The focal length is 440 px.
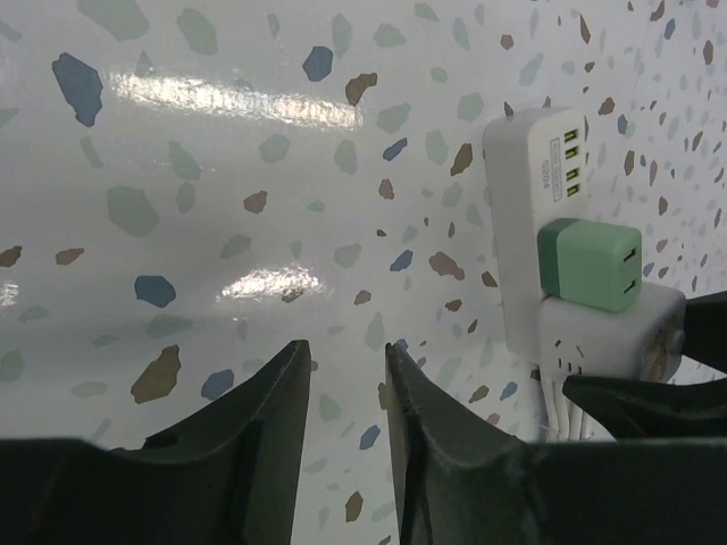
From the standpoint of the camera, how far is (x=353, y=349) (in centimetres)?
23.2

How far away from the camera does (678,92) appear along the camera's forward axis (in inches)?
13.87

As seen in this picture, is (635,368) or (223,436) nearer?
(223,436)

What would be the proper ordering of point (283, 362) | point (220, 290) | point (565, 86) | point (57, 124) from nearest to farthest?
point (283, 362)
point (57, 124)
point (220, 290)
point (565, 86)

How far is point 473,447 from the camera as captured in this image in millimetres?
33

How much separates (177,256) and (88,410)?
68mm

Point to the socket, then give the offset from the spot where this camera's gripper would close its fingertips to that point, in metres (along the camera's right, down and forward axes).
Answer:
[528,216], offset (0.095, -0.057, 0.095)

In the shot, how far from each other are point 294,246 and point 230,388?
0.07 metres

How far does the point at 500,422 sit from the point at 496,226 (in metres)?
0.15

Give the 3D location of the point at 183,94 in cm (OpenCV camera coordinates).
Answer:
(-6.8, -6.6, 16.0)

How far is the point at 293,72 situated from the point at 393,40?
2.10 inches

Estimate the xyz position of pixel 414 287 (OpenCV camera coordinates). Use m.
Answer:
(0.024, 0.006, 0.245)

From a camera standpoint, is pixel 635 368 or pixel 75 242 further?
pixel 635 368

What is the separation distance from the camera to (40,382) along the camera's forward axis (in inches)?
6.19

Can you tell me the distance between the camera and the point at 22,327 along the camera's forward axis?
0.493 ft

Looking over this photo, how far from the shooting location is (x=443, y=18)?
21.4 cm

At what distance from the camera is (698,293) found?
47.7cm

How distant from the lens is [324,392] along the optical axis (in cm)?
22.8
